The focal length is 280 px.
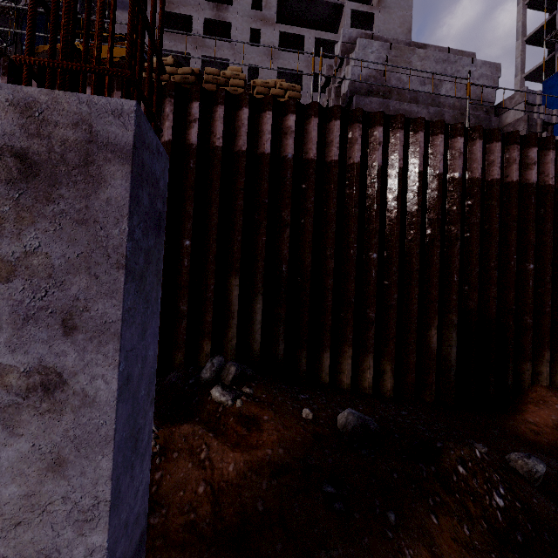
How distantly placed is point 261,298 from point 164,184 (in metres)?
4.13

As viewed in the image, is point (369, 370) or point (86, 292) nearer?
point (86, 292)

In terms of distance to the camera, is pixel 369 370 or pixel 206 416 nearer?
pixel 206 416

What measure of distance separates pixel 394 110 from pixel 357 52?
5.51 feet

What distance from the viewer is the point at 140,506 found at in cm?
170

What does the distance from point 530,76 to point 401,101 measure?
36.8m

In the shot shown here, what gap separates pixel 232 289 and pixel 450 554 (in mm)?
4739

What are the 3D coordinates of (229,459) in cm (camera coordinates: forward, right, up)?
(311, -55, -202)

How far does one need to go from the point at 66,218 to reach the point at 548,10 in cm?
5137

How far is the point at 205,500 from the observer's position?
113 inches

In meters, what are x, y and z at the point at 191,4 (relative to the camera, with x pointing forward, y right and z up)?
(29.19, -9.17, 28.69)

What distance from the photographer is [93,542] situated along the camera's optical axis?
1256mm

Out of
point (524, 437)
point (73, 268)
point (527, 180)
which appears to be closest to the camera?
point (73, 268)

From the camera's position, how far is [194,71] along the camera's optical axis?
699 centimetres

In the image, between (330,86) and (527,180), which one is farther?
(330,86)

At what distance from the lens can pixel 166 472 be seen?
310cm

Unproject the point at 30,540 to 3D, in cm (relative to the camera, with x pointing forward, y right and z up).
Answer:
(122, -109, -114)

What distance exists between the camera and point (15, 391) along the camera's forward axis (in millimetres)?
1224

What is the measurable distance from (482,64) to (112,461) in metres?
10.9

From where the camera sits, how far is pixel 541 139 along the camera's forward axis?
6957mm

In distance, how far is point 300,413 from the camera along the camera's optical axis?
166 inches

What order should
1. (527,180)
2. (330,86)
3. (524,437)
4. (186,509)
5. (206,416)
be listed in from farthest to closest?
(330,86)
(527,180)
(524,437)
(206,416)
(186,509)

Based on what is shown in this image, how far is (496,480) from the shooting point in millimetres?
3369
